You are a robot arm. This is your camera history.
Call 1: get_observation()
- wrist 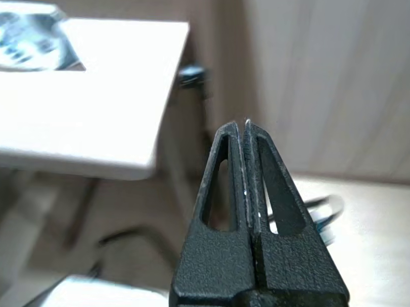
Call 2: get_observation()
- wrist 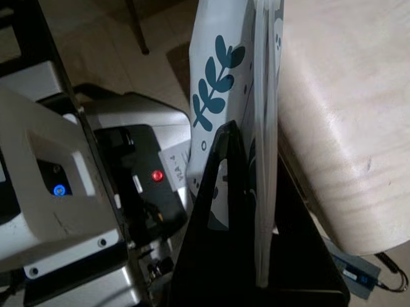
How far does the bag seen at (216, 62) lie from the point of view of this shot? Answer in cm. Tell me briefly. 12.7 centimetres or so.
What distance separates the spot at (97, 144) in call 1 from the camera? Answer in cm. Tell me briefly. 35.7 centimetres, roughly.
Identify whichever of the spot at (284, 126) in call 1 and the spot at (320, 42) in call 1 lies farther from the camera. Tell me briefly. The farther one is the spot at (284, 126) in call 1.
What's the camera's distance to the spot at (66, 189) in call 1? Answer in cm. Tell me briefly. Estimated at 126.8 centimetres.
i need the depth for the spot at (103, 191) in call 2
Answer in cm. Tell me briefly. It's roughly 46.9 centimetres from the lens.
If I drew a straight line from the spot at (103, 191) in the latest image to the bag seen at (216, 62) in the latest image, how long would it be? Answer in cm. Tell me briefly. 38.3 centimetres or so.
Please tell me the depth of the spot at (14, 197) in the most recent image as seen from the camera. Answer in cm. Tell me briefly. I'd say 23.0 centimetres.
